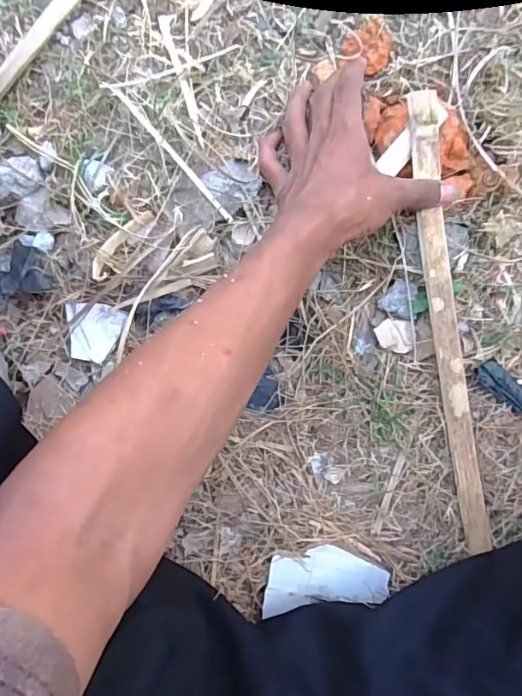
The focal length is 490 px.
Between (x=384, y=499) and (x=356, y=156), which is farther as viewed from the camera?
(x=384, y=499)

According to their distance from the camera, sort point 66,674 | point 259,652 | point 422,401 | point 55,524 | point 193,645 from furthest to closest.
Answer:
point 422,401, point 259,652, point 193,645, point 55,524, point 66,674

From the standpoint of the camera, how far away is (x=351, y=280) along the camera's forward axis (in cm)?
39.8

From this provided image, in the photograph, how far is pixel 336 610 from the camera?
0.371 m

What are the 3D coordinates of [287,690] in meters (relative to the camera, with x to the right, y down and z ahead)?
(0.017, 0.219, 0.313)

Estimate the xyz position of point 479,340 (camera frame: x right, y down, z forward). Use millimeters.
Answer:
(174, -6, 392)

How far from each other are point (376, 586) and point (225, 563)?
0.124 meters

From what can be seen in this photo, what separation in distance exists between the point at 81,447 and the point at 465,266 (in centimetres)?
32.6

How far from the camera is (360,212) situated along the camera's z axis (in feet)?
1.064

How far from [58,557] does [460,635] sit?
0.882 ft

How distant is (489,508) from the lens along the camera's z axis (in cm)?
39.8

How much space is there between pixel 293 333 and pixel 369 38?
0.238 m

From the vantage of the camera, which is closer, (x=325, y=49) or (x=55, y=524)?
(x=55, y=524)

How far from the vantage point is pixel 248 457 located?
414 mm

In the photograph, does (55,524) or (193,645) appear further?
(193,645)

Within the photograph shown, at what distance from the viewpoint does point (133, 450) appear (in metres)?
0.200

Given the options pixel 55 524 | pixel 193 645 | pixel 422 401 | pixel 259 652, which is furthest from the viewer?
pixel 422 401

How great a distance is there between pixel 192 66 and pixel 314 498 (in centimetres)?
36.8

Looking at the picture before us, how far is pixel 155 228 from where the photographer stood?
402 millimetres

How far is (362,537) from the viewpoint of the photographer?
0.401 metres

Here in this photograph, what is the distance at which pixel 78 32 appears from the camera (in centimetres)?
40.1

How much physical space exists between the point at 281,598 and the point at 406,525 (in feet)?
0.385

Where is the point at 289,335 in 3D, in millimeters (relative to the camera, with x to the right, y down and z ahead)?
(24, -10, 403)
